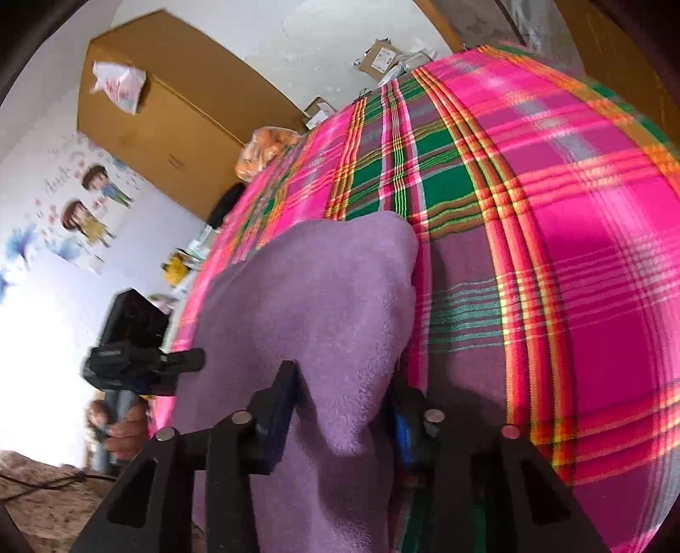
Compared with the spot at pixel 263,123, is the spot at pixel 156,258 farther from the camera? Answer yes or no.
yes
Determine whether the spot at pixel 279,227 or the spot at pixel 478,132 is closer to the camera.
the spot at pixel 478,132
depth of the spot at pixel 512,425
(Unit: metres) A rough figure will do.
approximately 0.07 m
